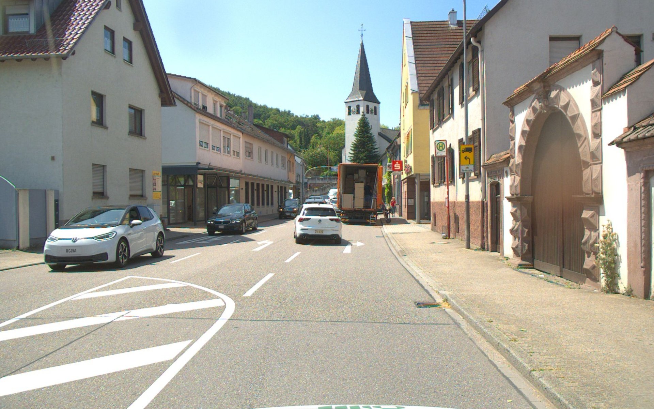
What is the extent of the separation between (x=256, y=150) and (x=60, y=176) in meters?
29.8

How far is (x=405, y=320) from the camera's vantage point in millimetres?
7203

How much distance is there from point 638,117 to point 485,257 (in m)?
7.34

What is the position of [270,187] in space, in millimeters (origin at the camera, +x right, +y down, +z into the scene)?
(-6333, -1329, 56433)

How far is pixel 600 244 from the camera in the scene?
9.23m

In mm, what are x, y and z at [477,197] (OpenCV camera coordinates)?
(4711, -117, 17858)

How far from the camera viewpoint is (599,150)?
9453mm

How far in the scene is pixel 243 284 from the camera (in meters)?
10.3

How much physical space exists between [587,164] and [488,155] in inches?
268

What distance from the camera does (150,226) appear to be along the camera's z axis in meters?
15.6

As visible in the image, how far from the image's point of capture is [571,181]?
37.6 feet

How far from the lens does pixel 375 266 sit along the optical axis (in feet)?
45.6

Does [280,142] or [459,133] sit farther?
[280,142]

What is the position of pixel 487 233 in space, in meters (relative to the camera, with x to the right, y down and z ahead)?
(4.75, 0.95, 16.79)

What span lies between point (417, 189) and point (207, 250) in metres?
19.8

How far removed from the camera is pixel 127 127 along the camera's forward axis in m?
26.0

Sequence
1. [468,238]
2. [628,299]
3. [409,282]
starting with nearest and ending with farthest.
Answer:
[628,299] → [409,282] → [468,238]

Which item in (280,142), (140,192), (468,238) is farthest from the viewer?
(280,142)

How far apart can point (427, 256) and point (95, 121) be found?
1719cm

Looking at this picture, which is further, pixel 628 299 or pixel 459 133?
pixel 459 133

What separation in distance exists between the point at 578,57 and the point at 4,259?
53.9 feet

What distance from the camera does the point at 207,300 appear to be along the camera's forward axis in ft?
27.9

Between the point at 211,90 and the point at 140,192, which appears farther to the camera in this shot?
the point at 211,90
